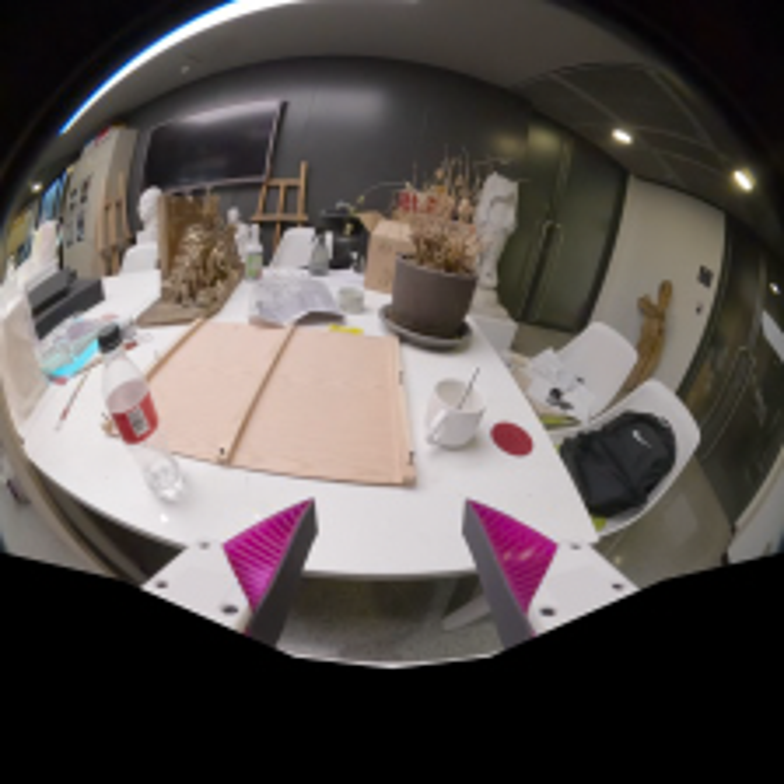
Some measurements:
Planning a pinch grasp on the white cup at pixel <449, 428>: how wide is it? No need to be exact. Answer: Roughly 8 cm
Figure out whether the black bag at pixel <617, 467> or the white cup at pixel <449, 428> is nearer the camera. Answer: The white cup
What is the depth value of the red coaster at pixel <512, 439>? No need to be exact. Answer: Roughly 55 cm
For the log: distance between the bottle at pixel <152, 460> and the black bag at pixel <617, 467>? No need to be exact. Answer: Roughly 112 cm
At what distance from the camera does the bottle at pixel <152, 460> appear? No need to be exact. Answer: Roughly 27 cm
